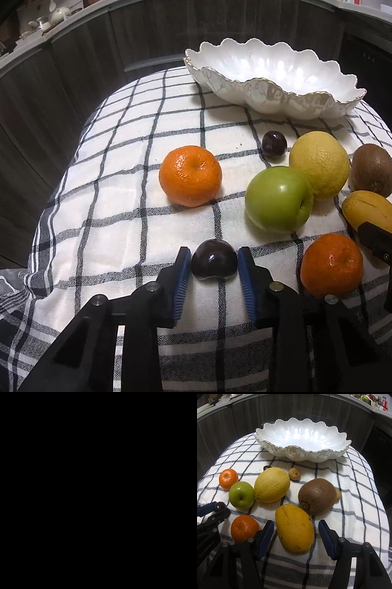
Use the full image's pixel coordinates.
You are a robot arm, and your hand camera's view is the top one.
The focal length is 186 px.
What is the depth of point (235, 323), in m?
0.102
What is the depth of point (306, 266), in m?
0.099
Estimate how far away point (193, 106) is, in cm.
23.6
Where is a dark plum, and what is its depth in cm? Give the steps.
Pixel: (214, 261)
Edge pixels: (192, 259), (237, 259)
Size in the image = 237 - 192 = 45 px
Actual size ≈ 2.7 cm
Depth = focal length * actual size / size in the image = 186 * 2.7 / 45 = 11.2 cm
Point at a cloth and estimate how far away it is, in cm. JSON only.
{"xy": [120, 211], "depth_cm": 14.9}
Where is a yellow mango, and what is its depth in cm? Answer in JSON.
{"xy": [373, 212], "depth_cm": 10.7}
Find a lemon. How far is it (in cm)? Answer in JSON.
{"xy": [320, 164], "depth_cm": 11.6}
